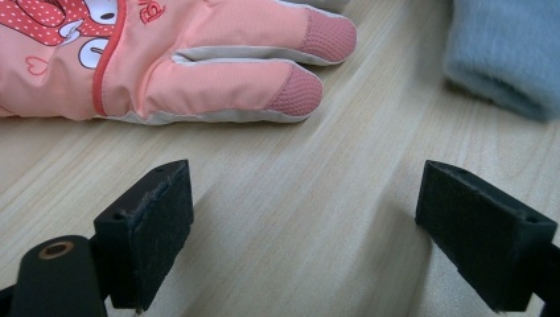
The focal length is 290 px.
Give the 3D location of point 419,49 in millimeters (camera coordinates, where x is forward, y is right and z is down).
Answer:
(142, 70, -54)

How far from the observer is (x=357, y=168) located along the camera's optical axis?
111mm

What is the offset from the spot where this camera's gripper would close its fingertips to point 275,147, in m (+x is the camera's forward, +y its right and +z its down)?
(0.003, -0.012, -0.011)

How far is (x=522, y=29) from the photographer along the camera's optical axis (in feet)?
0.37

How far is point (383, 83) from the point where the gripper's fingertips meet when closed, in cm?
5.9

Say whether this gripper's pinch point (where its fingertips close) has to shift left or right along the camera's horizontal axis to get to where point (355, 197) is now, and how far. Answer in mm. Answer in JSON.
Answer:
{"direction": "right", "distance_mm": 18}

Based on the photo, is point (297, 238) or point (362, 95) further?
point (362, 95)

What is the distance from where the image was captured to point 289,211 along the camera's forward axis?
102 mm

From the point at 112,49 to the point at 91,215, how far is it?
59mm

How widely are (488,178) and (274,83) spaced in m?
0.09

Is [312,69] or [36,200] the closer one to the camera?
[36,200]

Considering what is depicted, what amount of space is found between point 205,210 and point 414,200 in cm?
7.6

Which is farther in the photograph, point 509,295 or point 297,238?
point 297,238

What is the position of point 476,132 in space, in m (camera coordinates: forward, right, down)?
(0.119, 0.083, -0.011)

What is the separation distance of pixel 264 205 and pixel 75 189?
0.233 feet

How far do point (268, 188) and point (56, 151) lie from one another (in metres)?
0.09

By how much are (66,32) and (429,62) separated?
154mm

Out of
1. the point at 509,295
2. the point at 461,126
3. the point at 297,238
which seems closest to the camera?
the point at 509,295

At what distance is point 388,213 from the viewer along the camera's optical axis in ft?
0.34

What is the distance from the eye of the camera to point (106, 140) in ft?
0.38

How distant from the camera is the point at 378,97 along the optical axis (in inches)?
5.02

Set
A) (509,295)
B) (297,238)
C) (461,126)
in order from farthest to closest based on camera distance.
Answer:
(461,126) → (297,238) → (509,295)

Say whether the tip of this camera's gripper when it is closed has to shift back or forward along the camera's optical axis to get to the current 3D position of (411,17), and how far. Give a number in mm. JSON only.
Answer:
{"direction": "forward", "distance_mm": 42}

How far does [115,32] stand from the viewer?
10.0 cm

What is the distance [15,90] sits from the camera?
9.7 centimetres

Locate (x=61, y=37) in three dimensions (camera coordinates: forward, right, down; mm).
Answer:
(102, -78, -43)

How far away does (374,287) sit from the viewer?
0.09 m
